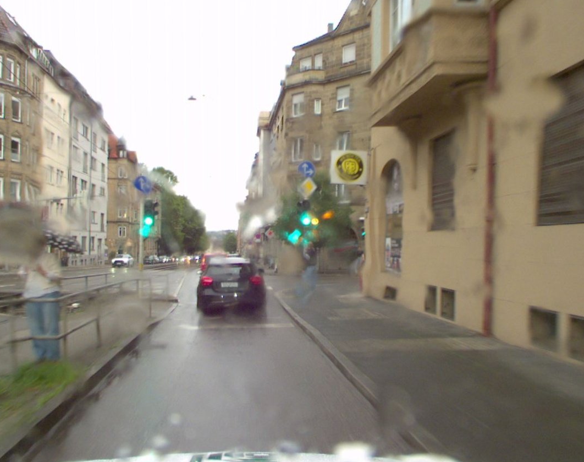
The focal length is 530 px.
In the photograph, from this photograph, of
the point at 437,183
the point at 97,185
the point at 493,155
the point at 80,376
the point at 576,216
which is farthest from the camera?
the point at 97,185

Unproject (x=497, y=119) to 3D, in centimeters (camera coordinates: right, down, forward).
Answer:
(323, -176, 915)

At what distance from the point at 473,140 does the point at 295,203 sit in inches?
1047

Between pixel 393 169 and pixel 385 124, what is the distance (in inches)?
93.5

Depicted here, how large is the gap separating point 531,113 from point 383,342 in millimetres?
3911

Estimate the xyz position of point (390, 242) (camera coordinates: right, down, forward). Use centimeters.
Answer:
(266, 34, 1562)

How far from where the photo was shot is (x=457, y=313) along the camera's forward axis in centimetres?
1045

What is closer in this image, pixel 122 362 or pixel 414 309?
pixel 122 362

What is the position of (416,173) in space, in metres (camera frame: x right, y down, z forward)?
(2.76, -1.29, 12.85)

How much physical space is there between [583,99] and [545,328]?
10.2ft

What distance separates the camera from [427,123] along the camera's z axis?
12242mm

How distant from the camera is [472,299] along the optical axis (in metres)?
9.81

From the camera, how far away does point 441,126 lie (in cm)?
1147

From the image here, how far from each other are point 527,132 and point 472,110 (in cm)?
175

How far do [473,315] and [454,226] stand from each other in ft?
5.85

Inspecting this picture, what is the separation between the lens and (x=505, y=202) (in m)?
8.82

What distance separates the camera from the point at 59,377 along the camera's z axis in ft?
18.4

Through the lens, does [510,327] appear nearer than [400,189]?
Yes

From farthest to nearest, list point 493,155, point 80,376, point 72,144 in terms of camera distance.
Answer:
1. point 72,144
2. point 493,155
3. point 80,376

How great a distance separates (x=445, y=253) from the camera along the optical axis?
1107 cm

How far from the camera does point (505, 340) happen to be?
8.67 meters

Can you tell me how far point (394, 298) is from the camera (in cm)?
1445

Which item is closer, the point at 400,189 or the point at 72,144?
the point at 400,189
